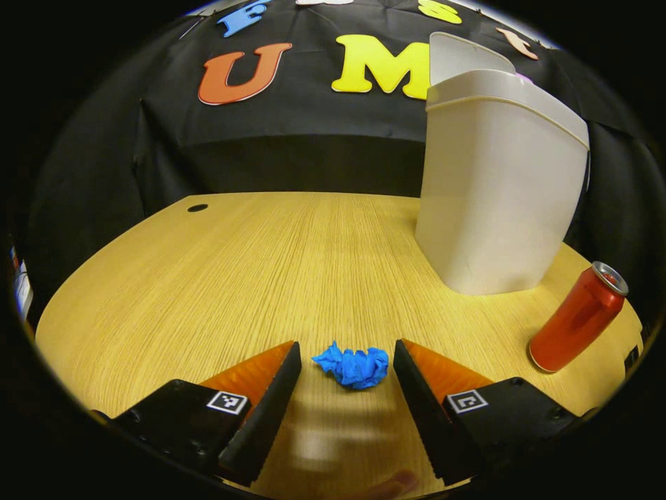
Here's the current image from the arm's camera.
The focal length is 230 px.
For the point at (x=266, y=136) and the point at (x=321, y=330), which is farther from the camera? point at (x=266, y=136)
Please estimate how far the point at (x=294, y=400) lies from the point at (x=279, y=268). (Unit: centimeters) 16.9
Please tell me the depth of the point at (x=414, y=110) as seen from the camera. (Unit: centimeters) 47.0
